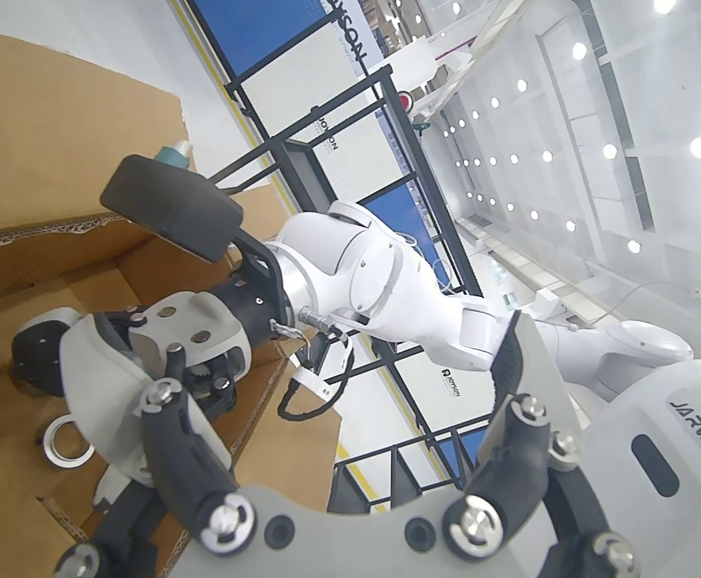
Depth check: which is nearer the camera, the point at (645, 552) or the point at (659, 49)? The point at (645, 552)
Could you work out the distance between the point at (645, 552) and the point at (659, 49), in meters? Roughly 5.31 m
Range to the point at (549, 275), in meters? Roughly 6.16 m
